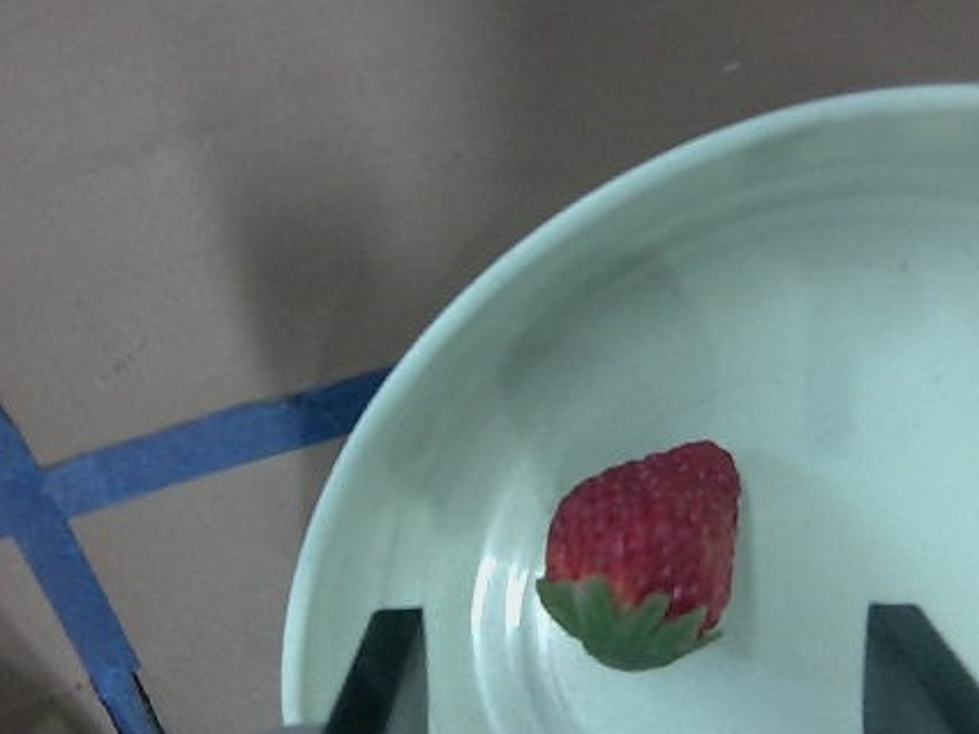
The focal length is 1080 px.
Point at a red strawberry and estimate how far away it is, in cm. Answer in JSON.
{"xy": [640, 538], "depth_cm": 16.8}
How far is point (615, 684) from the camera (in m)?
0.202
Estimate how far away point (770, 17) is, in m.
0.166
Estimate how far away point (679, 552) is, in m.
0.167
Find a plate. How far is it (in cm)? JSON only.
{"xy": [975, 326], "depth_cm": 18.2}
